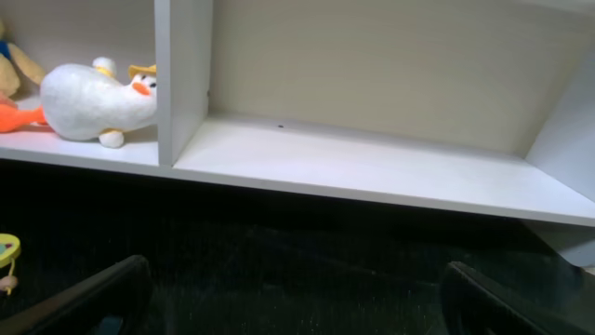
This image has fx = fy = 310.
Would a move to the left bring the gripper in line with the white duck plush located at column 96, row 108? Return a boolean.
true
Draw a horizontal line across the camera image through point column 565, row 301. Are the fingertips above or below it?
above
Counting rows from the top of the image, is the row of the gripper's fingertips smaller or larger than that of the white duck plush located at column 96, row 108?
larger
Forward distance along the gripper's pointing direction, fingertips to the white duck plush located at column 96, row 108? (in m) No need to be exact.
0.21
